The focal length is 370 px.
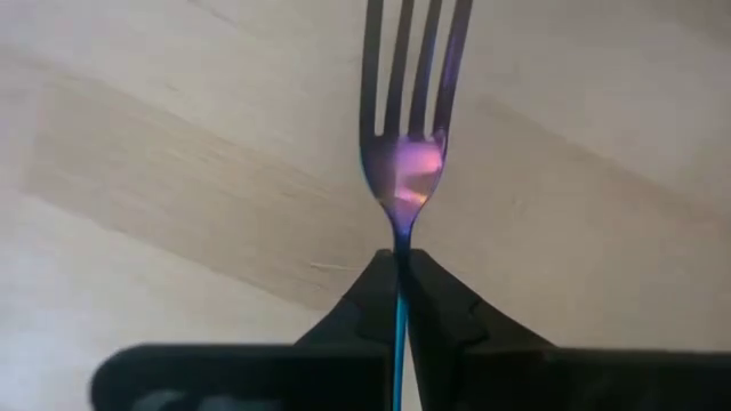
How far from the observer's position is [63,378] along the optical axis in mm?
143

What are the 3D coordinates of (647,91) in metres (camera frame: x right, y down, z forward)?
(0.080, -0.032, 0.104)

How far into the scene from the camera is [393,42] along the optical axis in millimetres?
109

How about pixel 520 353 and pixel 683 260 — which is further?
pixel 683 260

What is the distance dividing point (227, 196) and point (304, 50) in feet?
0.166

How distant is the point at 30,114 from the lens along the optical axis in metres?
0.122

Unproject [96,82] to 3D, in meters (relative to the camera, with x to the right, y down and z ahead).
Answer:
(-0.087, -0.040, 0.119)

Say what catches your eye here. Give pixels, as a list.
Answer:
- fork [407, 148]

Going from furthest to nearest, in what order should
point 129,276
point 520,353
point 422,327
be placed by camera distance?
1. point 129,276
2. point 422,327
3. point 520,353

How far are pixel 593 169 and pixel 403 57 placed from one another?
0.214 ft

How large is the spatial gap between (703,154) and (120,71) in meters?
0.178

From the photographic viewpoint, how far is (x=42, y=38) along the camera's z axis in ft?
0.383

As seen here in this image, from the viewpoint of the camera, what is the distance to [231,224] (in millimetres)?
120

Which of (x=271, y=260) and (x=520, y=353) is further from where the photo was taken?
(x=271, y=260)

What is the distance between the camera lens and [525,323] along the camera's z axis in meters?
0.121

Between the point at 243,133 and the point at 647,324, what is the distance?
142mm

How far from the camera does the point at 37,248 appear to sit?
13.4 cm

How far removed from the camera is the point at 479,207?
114mm
